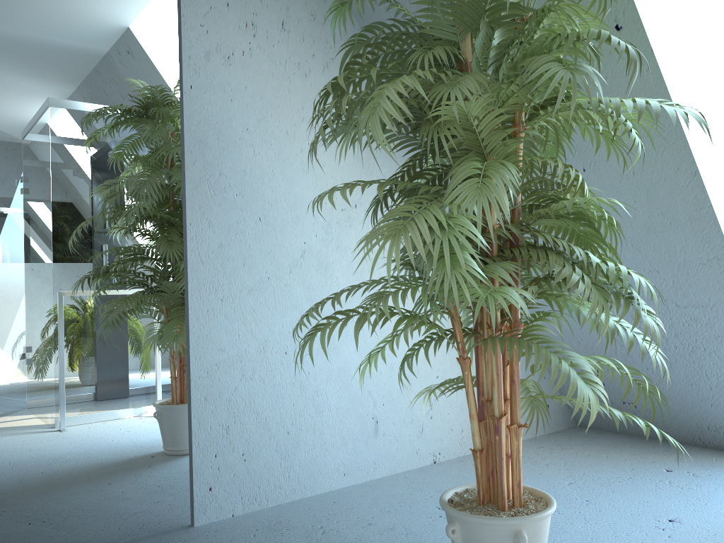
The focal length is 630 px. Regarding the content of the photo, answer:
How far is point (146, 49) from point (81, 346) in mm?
1024

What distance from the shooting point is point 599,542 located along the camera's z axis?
1912 mm

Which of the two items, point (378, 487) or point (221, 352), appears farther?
point (378, 487)

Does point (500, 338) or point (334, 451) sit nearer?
point (500, 338)

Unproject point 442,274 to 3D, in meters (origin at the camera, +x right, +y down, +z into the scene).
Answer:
(0.15, 0.01, 1.18)

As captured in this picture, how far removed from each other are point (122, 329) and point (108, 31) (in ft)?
3.25

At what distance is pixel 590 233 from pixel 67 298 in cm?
156

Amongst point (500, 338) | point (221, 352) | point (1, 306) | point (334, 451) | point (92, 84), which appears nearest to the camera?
point (500, 338)

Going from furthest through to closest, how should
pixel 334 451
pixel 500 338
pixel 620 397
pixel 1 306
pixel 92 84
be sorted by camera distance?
pixel 620 397 → pixel 334 451 → pixel 92 84 → pixel 1 306 → pixel 500 338

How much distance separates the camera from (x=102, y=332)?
2.03 m

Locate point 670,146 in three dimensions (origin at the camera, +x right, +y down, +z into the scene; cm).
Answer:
(106, -43, 215)

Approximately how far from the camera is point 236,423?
2.27 m

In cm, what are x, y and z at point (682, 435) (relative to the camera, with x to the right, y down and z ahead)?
(154, 79, 301)

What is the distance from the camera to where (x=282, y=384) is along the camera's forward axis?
94.4 inches

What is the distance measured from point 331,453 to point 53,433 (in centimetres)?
104

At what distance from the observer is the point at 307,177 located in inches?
98.8

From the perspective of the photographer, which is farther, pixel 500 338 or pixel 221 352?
pixel 221 352

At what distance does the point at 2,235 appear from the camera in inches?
73.6

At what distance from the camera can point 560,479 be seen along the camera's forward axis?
256 centimetres

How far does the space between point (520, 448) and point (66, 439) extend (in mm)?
1372

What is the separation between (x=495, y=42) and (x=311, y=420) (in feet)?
5.16

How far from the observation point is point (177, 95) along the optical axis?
2219 millimetres

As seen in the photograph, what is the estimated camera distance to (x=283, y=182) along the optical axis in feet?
8.01
